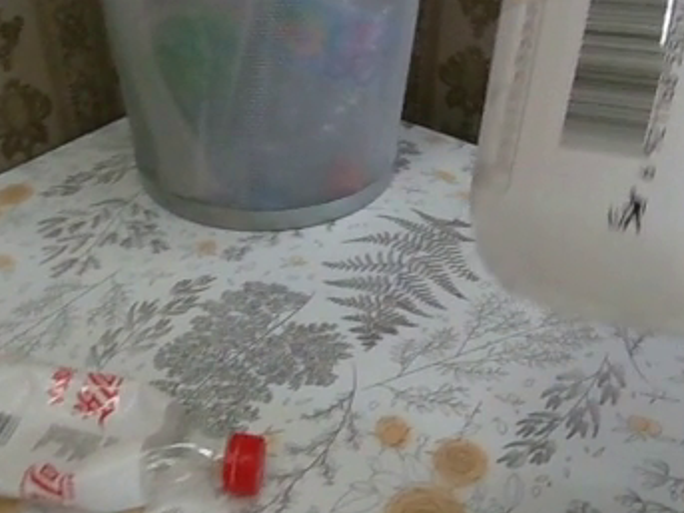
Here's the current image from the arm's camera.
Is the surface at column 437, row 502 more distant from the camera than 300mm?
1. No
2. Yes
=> 2.
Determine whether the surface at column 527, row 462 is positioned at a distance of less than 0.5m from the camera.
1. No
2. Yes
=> 2.
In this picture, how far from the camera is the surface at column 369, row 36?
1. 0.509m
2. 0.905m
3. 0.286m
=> 1.
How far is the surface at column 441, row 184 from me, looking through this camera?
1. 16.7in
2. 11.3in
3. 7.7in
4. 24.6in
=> 4.
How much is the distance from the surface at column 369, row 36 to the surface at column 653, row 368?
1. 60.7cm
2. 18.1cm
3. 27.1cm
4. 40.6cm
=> 3.
